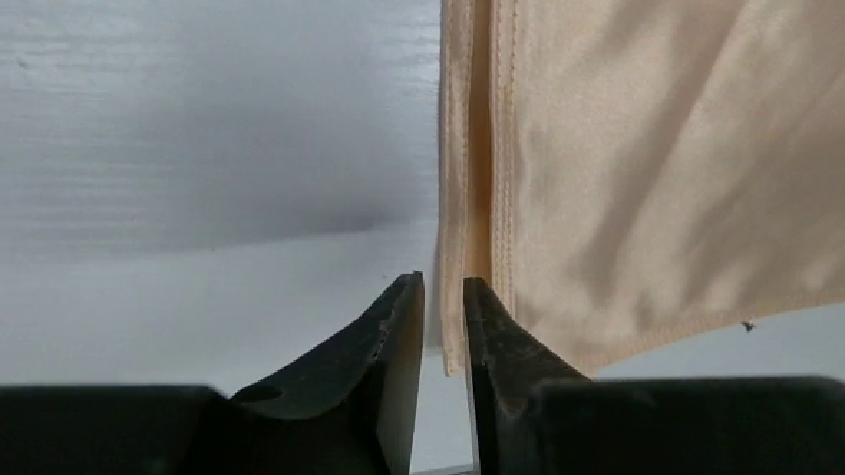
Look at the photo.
Need the left-right offset of the napkin near (x=674, y=101) wrt the fingertips. (in cm) A rough figure will do.

The side-to-side move that centers the gripper on the napkin near (x=674, y=101) is 7 cm to the right.

From the fingertips, how far forward (along the gripper axis) is the napkin near (x=674, y=101), in cm? A rough figure will do.

In the gripper's forward direction, the gap from the tips to the napkin near (x=674, y=101) measures 5 cm.

